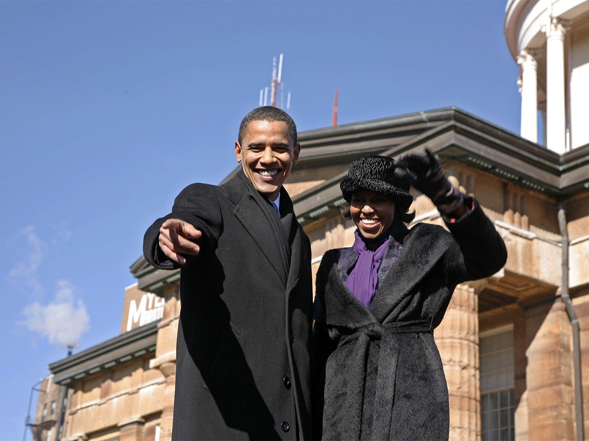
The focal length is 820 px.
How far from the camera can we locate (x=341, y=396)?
3711 millimetres

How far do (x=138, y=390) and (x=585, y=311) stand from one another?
572 inches

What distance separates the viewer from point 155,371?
2420 cm

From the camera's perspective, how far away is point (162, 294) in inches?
877

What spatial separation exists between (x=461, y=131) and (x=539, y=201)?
8.64 ft

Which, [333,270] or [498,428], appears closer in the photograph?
[333,270]

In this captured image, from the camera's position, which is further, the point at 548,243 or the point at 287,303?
the point at 548,243

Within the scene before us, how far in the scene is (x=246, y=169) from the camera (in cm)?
391

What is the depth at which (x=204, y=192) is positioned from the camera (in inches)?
145

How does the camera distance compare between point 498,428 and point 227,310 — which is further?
point 498,428

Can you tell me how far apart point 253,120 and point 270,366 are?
116 cm

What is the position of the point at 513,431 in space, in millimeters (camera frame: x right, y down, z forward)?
(4241, 4098, 15977)

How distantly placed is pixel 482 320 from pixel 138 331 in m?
11.7

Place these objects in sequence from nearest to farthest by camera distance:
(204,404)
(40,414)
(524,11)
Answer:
(204,404) → (524,11) → (40,414)

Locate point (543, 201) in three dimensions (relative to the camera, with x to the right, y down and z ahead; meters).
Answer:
(4.60, -0.35, 15.23)

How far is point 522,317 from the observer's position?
1573cm

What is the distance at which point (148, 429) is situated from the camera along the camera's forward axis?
2366 cm

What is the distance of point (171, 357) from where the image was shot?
1975 cm

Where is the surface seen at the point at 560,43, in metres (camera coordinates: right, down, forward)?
(8.14, -5.43, 25.22)

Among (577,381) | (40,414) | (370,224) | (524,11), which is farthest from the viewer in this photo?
(40,414)

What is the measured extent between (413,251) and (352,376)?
655mm

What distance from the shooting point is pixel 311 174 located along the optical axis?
18234 millimetres

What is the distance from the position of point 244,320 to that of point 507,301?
13.1 m
